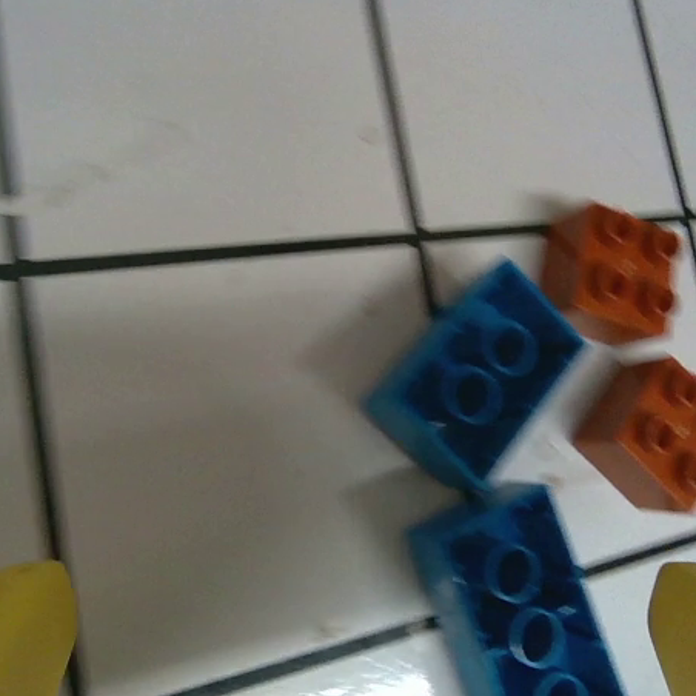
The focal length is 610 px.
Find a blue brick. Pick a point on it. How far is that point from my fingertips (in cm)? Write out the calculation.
Where the fingertips would meet: pixel (360, 591), depth ~ 9.4 cm
Blue brick: pixel (502, 581), depth ~ 14.2 cm
Ahead = object depth - fingertip depth = 14.2 - 9.4 = 4.8 cm
Right of the fingertips ~ 3.4 cm
Down from the fingertips ~ 1.5 cm
Total distance = sqrt(ahead**2 + right**2 + down**2) = sqrt(4.8**2 + 3.4**2 + 1.5**2) = 6.1 cm
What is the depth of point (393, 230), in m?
0.166
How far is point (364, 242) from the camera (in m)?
0.163
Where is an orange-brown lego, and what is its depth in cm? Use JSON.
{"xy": [656, 435], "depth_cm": 16.0}
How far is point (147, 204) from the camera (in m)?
0.146
